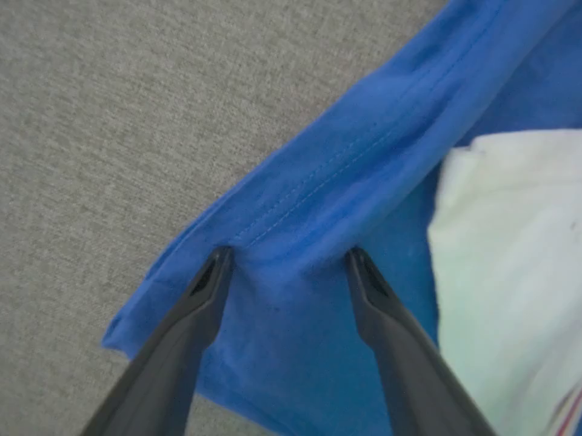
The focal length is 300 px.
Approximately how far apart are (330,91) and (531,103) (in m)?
0.068

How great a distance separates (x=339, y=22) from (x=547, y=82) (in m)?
0.071

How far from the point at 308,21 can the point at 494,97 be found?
0.207 ft

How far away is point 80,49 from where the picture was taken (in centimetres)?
8.7

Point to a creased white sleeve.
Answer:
[539,241]

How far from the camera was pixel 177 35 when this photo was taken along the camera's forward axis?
9.0 centimetres

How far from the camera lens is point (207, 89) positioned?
92 millimetres

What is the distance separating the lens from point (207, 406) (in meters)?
0.109

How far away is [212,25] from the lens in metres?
0.091

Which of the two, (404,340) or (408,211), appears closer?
(404,340)

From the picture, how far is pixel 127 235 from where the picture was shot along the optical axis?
0.308 ft

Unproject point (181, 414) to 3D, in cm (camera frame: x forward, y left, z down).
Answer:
(6.4, 2.4, 4.3)

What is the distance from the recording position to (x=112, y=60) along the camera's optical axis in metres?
0.088

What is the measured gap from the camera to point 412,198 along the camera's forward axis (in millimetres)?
100

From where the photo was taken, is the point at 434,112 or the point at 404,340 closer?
the point at 404,340

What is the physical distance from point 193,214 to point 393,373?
71 mm

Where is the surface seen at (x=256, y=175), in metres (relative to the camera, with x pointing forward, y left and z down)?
(0.093, 0.011, -0.013)

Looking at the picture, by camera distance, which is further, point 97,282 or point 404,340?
point 97,282
